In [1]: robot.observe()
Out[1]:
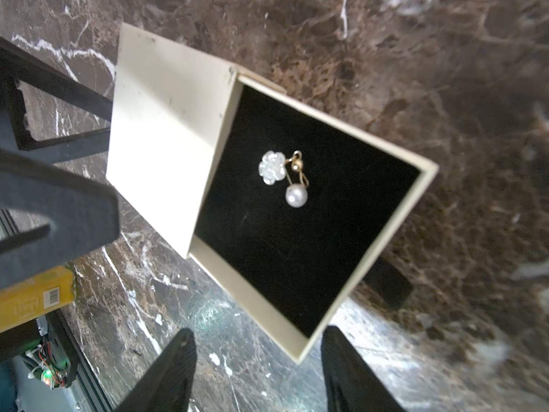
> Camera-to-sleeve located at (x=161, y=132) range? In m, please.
Roughly 0.104m.
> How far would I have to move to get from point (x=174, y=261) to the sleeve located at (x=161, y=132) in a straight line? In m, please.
Roughly 0.102m.
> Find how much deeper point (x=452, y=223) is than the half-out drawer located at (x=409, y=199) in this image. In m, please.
Roughly 0.021m.
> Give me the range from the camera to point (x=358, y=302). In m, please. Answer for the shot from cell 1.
Roughly 0.111m.
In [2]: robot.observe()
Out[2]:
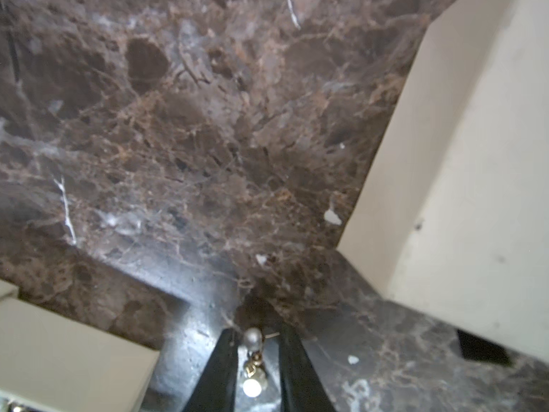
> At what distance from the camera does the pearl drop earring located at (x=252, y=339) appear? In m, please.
Roughly 0.094m.
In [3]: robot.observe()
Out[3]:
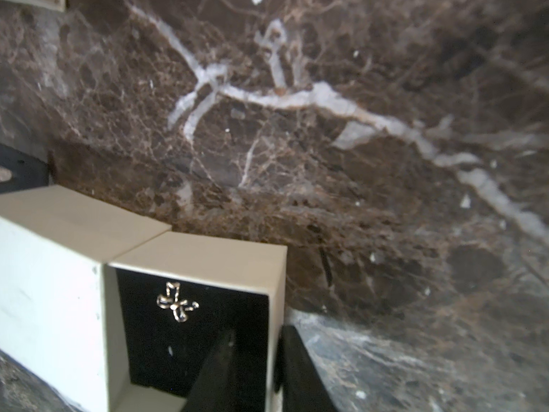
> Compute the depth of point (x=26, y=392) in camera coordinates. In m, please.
Roughly 0.199m.
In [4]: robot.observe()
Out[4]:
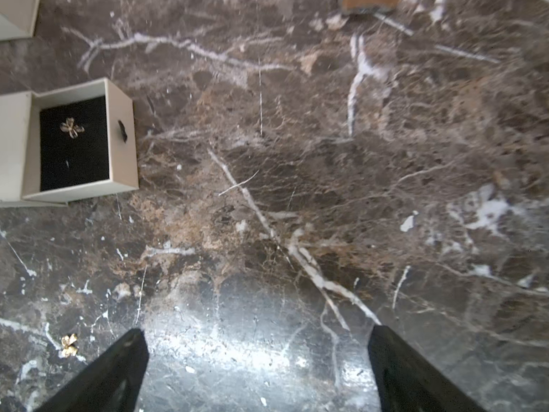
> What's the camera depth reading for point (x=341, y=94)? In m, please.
Roughly 0.179m.
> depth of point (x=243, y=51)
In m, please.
Roughly 0.191m.
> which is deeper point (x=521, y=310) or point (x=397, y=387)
Point (x=521, y=310).
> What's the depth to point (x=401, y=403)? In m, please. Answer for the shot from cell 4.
Roughly 0.083m.
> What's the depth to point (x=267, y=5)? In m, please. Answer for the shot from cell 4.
Roughly 0.192m.
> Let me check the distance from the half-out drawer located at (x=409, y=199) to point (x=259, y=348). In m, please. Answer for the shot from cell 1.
Roughly 0.120m.
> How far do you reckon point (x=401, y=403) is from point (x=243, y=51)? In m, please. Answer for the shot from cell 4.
Roughly 0.219m.
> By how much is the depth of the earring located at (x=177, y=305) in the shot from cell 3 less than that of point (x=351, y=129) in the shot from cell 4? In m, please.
0.078m.
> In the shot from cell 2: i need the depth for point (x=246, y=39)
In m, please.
Roughly 0.083m.
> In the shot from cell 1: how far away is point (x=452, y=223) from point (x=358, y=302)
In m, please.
Roughly 0.048m.
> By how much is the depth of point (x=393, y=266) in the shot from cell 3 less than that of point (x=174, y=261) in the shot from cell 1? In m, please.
0.079m.
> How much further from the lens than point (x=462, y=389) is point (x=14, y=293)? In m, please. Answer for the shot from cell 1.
Roughly 0.131m.
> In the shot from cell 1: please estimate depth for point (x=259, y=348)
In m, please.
Roughly 0.144m.
